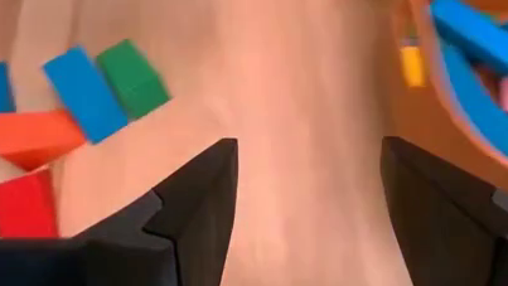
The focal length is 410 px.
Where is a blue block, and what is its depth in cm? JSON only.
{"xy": [76, 78], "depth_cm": 28.0}
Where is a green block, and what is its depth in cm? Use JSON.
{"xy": [132, 76], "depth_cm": 28.4}
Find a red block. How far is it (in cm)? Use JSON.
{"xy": [20, 198], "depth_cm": 24.1}
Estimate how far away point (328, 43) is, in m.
0.33
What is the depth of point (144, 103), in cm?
28.5
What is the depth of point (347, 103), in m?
0.30
